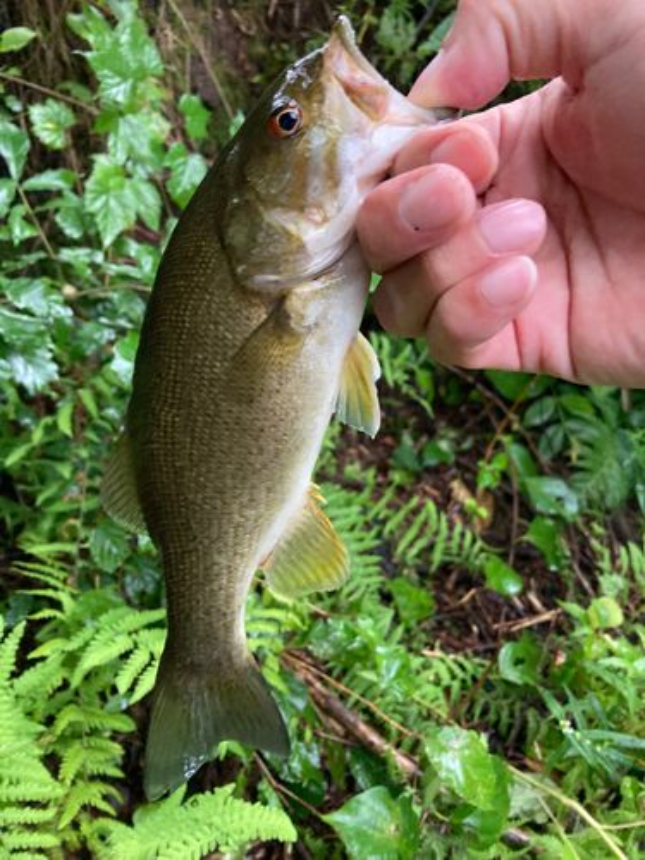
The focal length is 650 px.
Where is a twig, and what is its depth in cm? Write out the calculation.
Location: (356, 724)
Endpoints: (298, 673), (418, 776)
Apparent size = √((418 − 298)² + (776 − 673)²) = 158 px
Physical size ≈ 9.0 cm
Distance from the camera = focal length × physical size / apparent size = 650 × 9.0 / 158 = 37.0 cm
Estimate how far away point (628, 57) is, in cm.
20.9
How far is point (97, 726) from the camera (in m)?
0.333
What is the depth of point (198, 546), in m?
0.239
